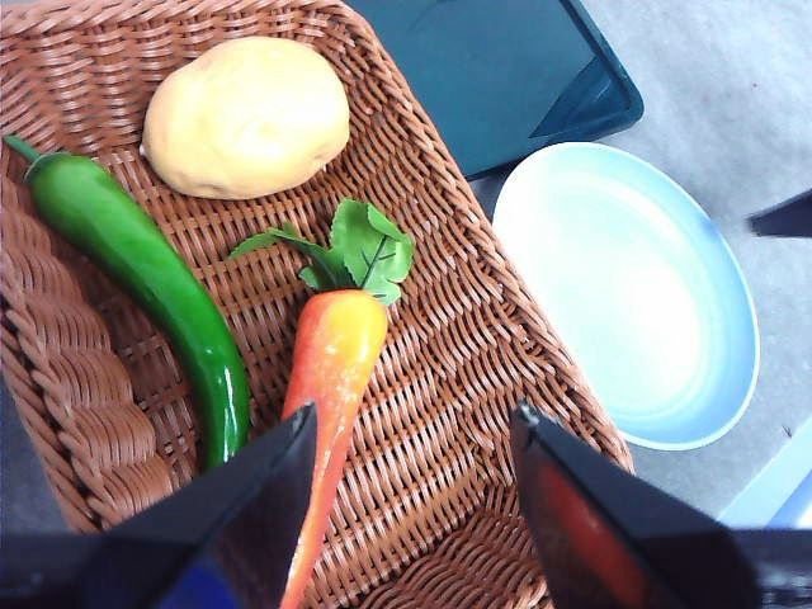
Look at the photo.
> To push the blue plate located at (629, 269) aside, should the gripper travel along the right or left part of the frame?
right
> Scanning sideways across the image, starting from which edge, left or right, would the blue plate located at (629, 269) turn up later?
left
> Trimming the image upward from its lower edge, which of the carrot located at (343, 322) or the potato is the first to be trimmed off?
the carrot
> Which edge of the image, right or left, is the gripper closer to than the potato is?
right
